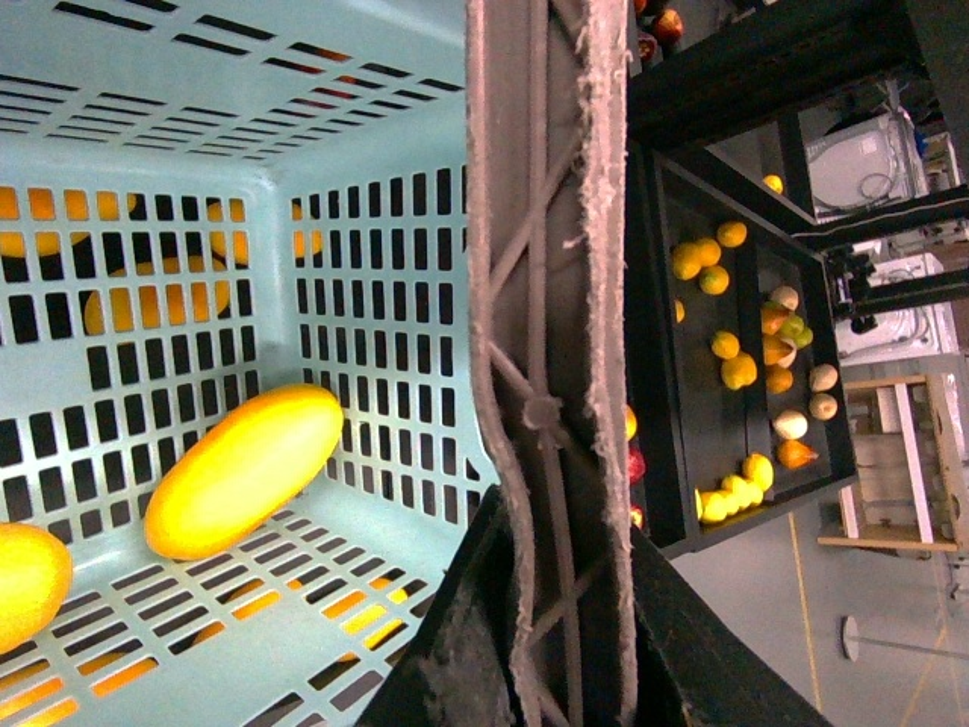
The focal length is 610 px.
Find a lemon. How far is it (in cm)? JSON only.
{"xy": [23, 583], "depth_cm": 23.9}
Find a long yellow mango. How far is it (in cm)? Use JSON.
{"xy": [241, 470], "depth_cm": 30.1}
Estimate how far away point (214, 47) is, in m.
0.302
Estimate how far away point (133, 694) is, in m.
0.236
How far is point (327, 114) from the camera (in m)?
0.251
